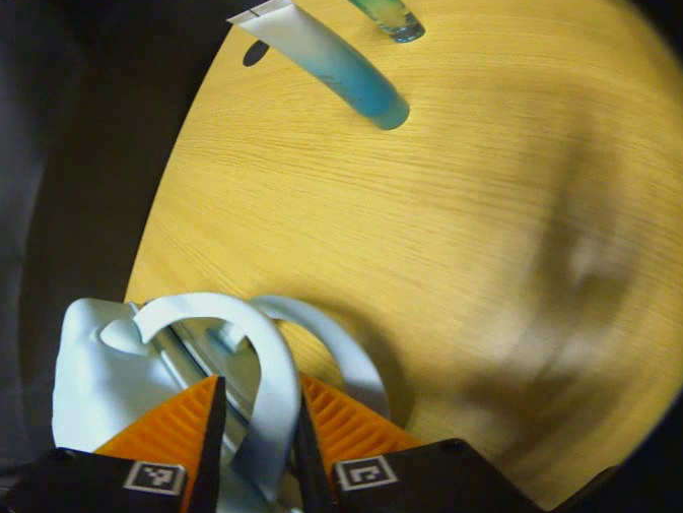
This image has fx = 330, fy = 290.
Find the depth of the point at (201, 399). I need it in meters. Estimated at 0.11 meters.
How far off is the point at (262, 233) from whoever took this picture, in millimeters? I'd say 295 millimeters.
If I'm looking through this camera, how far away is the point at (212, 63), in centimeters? Maybe 41 centimeters.
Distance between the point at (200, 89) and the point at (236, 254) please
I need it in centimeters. approx 34 centimeters
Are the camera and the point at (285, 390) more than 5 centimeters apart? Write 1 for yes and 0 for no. 1
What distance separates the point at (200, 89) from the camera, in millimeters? Its depth is about 417 millimeters.
